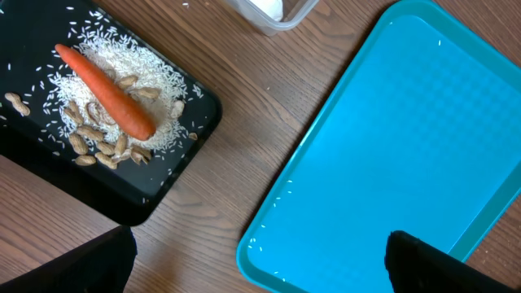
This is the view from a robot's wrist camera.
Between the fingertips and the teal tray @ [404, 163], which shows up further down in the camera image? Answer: The fingertips are further down in the camera image.
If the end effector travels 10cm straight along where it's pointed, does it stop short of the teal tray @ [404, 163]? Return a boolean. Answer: true
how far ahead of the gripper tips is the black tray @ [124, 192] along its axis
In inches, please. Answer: About 7.8in.
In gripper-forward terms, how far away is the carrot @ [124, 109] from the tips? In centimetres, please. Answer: 19.5cm or so.
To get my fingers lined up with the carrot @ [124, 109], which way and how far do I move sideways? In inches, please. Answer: From here, 5.7in to the left.
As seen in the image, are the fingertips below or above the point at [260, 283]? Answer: In the image, the fingertips are above the point at [260, 283].
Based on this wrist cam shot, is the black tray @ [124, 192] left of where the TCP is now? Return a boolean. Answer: true
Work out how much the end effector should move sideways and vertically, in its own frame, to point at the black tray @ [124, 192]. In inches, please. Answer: Move 6.8in to the left and 4.8in down.
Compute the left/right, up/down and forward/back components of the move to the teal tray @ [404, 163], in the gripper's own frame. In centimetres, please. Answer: Shift 19.0cm to the right, 10.1cm down and 23.6cm forward.
